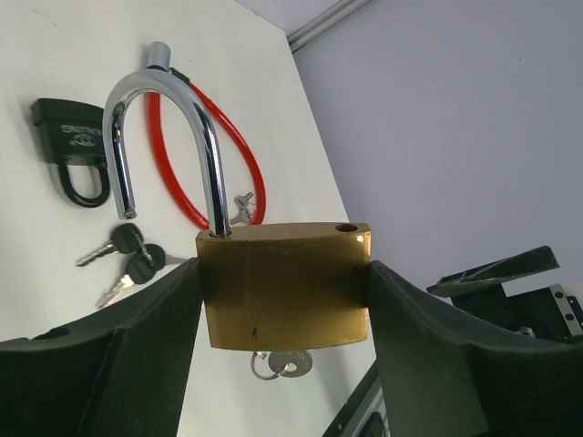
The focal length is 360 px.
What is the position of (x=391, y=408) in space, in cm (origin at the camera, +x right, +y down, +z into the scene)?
(3.1, 5.8, 11.1)

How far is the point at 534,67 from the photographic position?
605mm

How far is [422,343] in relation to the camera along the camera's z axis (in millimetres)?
85

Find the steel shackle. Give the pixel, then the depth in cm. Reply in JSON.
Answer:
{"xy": [197, 116], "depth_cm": 12.0}

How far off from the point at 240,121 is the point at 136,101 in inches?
6.95

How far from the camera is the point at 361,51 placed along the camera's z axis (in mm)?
743

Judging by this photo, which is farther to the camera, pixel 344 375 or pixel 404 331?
pixel 344 375

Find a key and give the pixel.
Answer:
(291, 364)

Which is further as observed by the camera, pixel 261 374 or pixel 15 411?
pixel 261 374

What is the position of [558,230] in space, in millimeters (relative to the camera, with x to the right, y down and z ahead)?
(470, 13, 620)

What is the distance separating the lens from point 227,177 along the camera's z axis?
46.3 cm

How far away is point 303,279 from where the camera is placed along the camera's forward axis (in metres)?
0.134

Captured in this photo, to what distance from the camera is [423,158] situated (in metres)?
0.714

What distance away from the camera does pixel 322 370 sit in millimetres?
511

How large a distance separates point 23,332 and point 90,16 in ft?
1.034

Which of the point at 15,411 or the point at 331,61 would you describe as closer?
the point at 15,411

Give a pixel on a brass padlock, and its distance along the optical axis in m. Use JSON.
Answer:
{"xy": [285, 287], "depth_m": 0.134}

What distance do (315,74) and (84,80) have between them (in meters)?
0.565

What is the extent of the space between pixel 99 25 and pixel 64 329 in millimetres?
401

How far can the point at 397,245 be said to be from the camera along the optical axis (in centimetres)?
76.2
